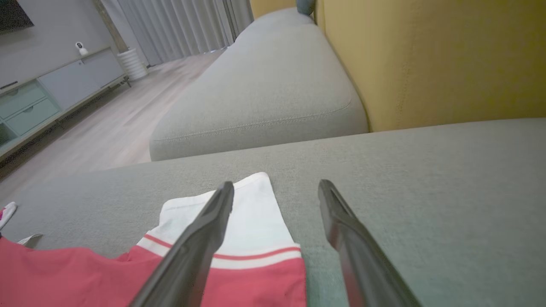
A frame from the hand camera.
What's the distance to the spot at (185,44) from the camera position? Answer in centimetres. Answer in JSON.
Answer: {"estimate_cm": 332.4}
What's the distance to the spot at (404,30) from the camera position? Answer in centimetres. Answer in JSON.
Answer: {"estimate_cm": 30.5}
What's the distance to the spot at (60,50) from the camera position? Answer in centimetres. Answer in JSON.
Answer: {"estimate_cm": 218.4}
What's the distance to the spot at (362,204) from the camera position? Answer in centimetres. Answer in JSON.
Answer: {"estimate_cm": 19.8}
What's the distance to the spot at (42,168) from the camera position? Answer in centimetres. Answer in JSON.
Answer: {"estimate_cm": 142.1}
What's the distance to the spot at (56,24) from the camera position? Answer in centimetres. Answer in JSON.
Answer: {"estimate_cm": 214.1}
